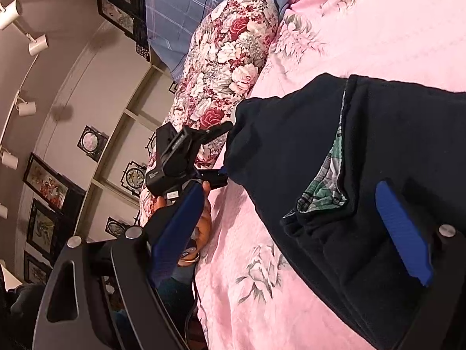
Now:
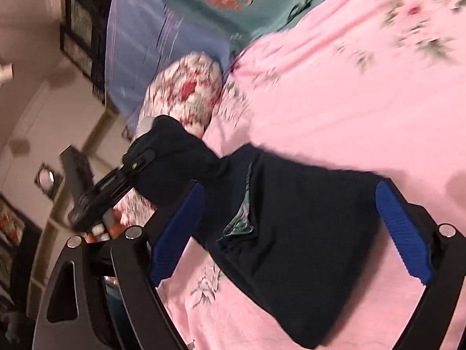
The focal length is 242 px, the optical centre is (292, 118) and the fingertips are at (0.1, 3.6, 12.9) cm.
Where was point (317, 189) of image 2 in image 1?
out of view
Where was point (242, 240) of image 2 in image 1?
[329, 220]
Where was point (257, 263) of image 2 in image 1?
[360, 262]
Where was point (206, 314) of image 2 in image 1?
[257, 315]
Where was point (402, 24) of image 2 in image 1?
out of view
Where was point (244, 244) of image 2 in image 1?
[333, 225]
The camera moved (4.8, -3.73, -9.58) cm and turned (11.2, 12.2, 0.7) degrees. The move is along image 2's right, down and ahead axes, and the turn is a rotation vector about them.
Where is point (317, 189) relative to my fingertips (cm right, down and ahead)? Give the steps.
Match in image 1: out of view, so can't triangulate
Estimated depth ≈ 20.9 cm
Right of the camera ≈ 2.2 cm
Down from the camera ≈ 6.4 cm
From the fingertips = (right, down, depth) - fingertips = (2.2, 6.4, 20.9) - (0.1, 3.6, 12.9) = (2.1, 2.8, 8.0) cm
Would the fingertips close on that exact spot? no
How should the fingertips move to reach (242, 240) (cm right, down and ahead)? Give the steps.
Match in image 1: (329, 220)
Lens distortion: too large to triangulate
Estimated depth ≈ 22.9 cm
Right of the camera ≈ -5.3 cm
Down from the camera ≈ 13.1 cm
From the fingertips = (right, down, depth) - fingertips = (-5.3, 13.1, 22.9) - (0.1, 3.6, 12.9) = (-5.4, 9.5, 10.0) cm
Would the fingertips close on that exact spot? no
